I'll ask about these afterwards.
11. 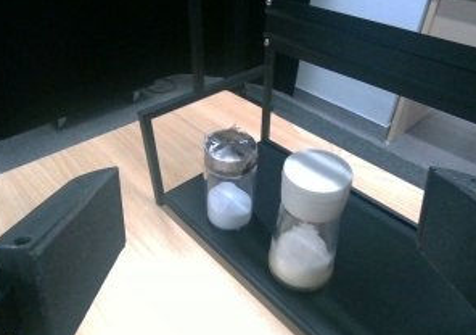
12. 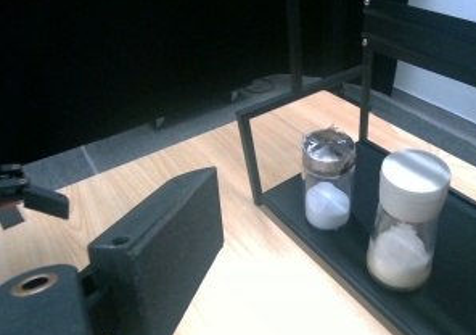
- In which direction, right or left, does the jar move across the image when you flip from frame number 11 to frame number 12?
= right
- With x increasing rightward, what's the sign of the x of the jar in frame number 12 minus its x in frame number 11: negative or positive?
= positive
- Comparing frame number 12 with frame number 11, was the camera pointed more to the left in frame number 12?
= yes
